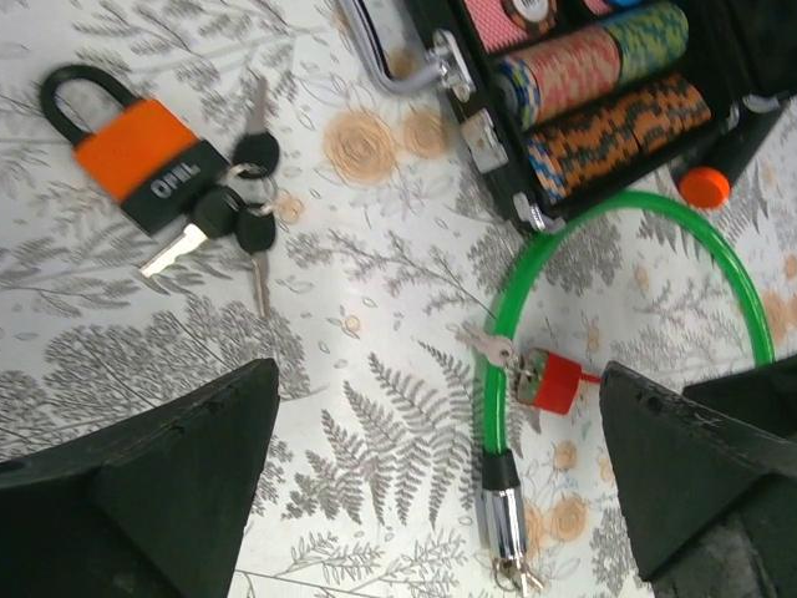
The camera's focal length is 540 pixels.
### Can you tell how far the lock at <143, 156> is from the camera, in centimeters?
Roughly 21.7 centimeters.

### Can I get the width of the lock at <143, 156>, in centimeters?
Roughly 4.1 centimeters.

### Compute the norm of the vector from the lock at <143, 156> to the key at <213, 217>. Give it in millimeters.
Roughly 36 millimeters.

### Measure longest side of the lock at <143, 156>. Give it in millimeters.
Roughly 75 millimeters.

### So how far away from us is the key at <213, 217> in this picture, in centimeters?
Roughly 23.7 centimeters.

